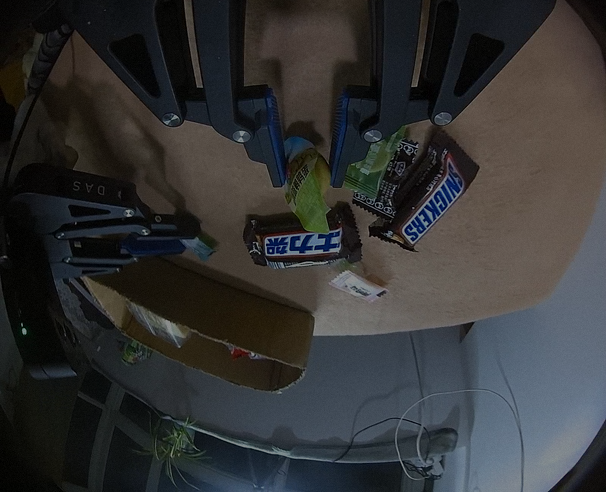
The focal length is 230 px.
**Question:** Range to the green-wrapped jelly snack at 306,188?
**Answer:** 9.9 centimetres

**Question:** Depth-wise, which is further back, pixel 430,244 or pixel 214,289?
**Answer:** pixel 214,289

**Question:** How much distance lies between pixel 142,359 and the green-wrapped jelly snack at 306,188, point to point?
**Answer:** 99.8 centimetres

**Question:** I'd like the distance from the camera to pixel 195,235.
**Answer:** 16.2 centimetres

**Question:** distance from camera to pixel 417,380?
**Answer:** 49.2 centimetres

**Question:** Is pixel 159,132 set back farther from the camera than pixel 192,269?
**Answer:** no

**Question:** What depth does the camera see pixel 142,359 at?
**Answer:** 66.7 centimetres

